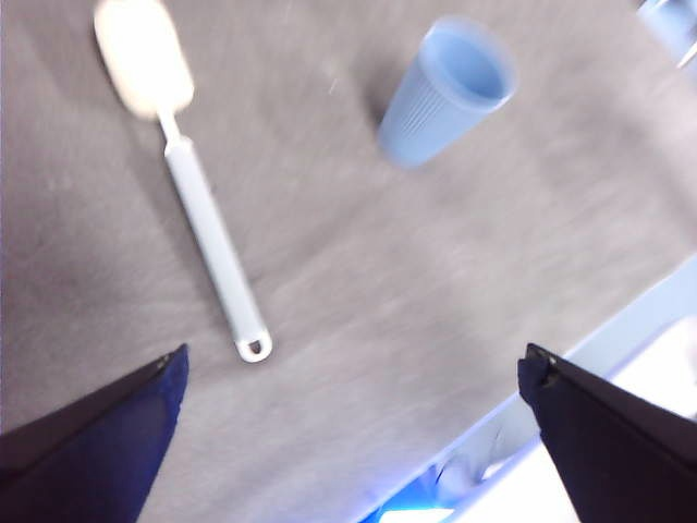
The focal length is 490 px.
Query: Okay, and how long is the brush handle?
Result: 16.9 cm
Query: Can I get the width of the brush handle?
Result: 2.1 cm
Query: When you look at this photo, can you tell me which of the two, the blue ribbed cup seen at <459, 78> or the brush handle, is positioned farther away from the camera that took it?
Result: the blue ribbed cup
